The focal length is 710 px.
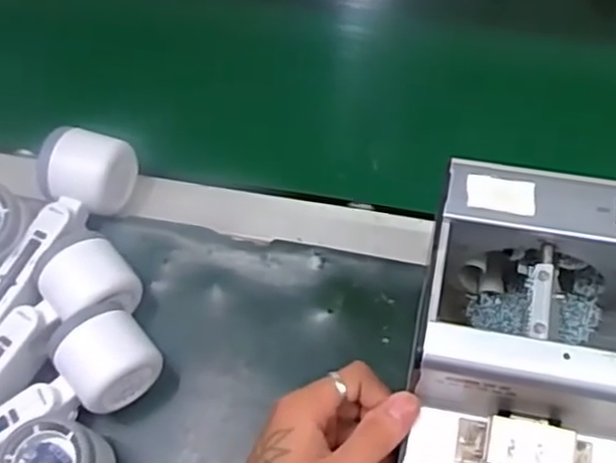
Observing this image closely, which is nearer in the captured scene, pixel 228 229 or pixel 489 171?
pixel 489 171

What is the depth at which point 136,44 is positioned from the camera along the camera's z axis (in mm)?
1132

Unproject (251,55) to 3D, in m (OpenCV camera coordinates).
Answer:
(-0.097, -0.299, 1.251)

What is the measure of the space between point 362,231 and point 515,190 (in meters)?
0.177

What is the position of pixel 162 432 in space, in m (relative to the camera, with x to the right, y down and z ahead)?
(-0.100, 0.138, 0.480)

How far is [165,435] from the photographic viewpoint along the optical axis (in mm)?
479

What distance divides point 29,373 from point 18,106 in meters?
0.668

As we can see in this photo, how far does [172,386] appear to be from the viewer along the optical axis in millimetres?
491

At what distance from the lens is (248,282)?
0.513 metres

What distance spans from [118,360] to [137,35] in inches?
31.16

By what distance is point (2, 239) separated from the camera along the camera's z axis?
1.635ft

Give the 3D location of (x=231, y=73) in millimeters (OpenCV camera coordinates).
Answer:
(-131, -268, 1247)

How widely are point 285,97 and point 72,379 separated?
96.9 centimetres

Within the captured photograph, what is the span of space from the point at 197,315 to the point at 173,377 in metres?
0.047

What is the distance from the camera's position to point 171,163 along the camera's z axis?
1236 mm

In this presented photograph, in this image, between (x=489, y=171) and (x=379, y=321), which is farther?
(x=379, y=321)

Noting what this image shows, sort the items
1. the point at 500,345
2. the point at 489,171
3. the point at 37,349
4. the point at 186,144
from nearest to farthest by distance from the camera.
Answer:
1. the point at 500,345
2. the point at 489,171
3. the point at 37,349
4. the point at 186,144

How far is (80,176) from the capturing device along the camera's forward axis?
0.526 meters

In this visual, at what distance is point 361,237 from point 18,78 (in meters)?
0.725

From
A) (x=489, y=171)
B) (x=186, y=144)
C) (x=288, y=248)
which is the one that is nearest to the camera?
(x=489, y=171)

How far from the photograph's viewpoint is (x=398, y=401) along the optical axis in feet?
1.260

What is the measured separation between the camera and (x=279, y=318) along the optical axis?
0.500 meters

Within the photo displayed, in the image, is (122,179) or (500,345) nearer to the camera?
(500,345)
